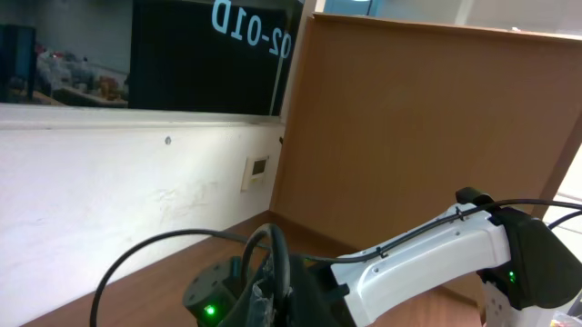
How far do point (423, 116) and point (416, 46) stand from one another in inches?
8.52

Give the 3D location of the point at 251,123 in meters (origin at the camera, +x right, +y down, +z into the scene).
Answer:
(-0.134, -0.136, 0.982)

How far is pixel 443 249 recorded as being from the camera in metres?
0.300

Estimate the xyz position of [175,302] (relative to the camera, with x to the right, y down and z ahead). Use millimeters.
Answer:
(-260, 311, 657)

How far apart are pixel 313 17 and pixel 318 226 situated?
78.1 cm

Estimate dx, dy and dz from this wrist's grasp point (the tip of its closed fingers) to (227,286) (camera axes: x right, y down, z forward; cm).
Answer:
(-6.1, 8.4, 18.7)

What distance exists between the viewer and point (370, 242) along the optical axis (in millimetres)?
1058

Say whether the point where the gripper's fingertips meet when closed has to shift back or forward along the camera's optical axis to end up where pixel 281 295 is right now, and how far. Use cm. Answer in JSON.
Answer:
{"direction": "back", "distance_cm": 2.8}

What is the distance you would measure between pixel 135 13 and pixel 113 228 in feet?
1.488

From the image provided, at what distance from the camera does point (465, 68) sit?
850 millimetres

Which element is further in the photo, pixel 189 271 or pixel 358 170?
pixel 358 170

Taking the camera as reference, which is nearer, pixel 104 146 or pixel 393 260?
pixel 393 260

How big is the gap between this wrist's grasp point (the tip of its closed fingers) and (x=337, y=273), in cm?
24.7

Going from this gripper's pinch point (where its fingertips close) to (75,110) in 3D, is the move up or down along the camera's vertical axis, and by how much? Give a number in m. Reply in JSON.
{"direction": "up", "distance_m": 0.130}

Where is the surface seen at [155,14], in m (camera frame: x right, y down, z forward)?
(-0.294, -0.321, 0.629)

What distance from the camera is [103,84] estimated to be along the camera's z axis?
1.909 feet

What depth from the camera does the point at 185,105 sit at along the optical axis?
0.772 meters

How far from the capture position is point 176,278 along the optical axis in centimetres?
73.2

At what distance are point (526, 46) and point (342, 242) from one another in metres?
0.819

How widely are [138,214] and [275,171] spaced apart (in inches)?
23.85

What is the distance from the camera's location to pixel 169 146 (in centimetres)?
70.0

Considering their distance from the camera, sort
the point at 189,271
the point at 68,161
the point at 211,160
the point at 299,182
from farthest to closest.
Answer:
the point at 299,182
the point at 211,160
the point at 189,271
the point at 68,161

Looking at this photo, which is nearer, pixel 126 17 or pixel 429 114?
pixel 126 17

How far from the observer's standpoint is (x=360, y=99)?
3.323ft

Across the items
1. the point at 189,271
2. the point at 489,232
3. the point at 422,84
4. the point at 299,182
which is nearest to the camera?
the point at 489,232

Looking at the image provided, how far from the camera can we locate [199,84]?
79.2 cm

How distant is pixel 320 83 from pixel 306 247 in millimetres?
592
